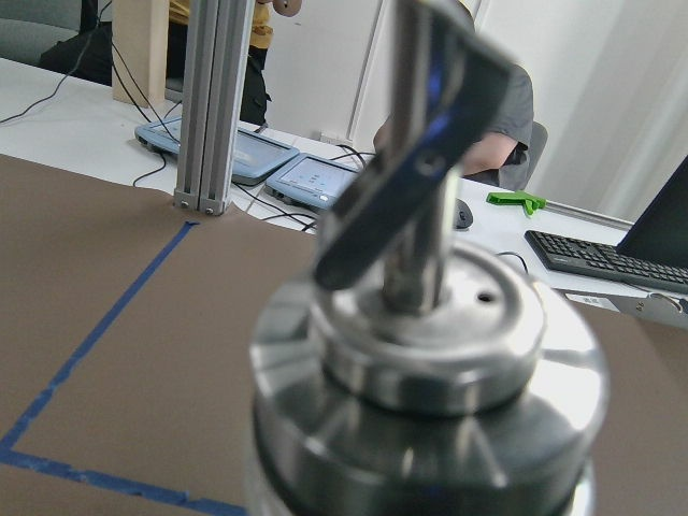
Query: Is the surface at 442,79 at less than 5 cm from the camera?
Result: No.
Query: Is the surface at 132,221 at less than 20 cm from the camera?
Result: No.
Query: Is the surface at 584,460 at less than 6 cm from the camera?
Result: No.
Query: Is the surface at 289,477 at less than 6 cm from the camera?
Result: No.
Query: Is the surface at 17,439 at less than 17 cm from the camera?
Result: No.
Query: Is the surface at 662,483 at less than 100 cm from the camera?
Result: Yes.
